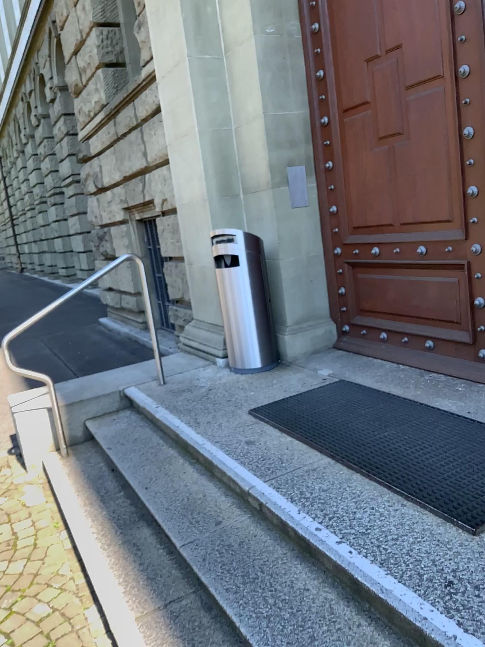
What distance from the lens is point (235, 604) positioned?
6.08ft

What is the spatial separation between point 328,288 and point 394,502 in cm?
231

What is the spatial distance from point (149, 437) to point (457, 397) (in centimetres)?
183

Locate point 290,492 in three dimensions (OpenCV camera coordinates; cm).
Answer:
(20, 72, 221)

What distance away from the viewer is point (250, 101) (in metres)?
3.95

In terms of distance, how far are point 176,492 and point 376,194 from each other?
223 centimetres

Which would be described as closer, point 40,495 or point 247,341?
point 40,495

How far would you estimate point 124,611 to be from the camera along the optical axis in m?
2.13

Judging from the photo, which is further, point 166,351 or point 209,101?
point 166,351

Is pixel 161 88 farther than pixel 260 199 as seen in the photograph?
Yes

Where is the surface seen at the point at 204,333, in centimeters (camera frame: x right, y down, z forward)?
(-31, 14, 452)

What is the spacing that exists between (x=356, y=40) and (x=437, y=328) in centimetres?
190

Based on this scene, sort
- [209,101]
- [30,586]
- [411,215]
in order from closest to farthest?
[30,586]
[411,215]
[209,101]

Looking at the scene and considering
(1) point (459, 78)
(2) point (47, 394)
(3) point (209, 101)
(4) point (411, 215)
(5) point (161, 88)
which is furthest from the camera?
(5) point (161, 88)

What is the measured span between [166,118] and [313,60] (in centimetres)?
131

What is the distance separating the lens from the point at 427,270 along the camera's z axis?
10.8 feet

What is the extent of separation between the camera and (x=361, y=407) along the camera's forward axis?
2938 millimetres

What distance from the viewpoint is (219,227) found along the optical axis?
4258mm

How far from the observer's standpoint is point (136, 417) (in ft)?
12.4

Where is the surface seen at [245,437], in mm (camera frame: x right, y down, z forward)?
(19, 626, 2809)

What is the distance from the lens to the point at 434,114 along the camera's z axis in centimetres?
299

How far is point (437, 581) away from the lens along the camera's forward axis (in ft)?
5.21

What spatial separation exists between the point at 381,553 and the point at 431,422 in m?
1.04
